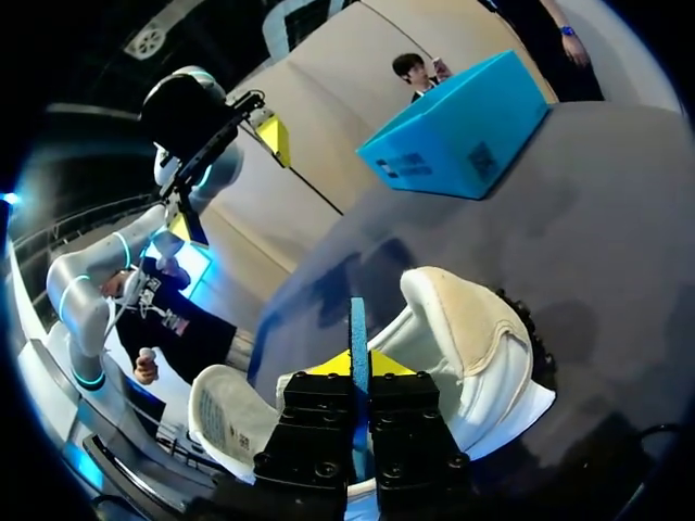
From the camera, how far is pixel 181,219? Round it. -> 0.13 m
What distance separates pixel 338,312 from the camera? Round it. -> 0.38 m
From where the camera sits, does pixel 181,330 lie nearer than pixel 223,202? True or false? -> true
